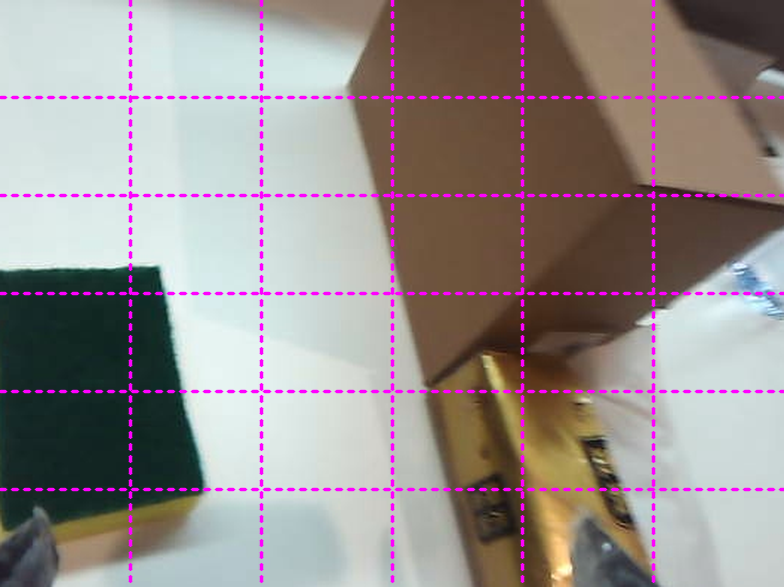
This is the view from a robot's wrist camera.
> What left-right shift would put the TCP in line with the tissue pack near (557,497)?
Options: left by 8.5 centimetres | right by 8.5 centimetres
right by 8.5 centimetres
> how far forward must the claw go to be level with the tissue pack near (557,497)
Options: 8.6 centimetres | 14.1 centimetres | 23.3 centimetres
14.1 centimetres
